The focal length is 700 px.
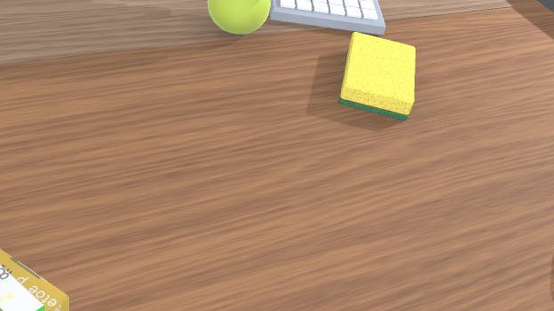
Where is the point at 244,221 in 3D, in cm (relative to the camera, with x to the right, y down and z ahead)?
(-2.5, 5.1, 54.1)

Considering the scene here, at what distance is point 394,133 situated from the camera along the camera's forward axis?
66.4 cm

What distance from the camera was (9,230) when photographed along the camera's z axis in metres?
0.492

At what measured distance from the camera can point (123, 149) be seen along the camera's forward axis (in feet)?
1.894

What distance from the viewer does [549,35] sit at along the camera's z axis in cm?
87.8

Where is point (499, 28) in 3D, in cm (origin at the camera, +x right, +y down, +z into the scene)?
(27.3, -15.6, 86.7)

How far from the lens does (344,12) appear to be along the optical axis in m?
0.785

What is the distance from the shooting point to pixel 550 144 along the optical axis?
27.46 inches

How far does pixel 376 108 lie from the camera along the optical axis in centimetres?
67.8

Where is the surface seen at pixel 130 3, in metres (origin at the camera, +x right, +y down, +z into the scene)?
(-0.156, -0.162, 0.748)

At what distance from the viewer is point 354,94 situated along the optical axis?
0.671m

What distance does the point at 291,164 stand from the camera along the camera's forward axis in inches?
23.71
